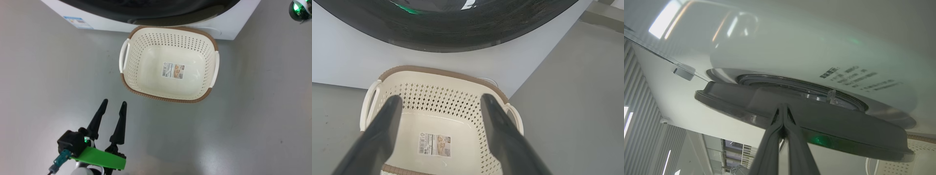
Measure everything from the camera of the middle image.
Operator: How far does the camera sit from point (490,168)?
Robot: 43.7 cm
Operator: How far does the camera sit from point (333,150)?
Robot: 39.5 cm
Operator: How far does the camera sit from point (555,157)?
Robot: 58.0 cm
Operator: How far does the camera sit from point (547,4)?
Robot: 29.5 cm
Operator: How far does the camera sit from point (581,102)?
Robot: 76.4 cm
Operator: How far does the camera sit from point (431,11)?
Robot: 29.2 cm
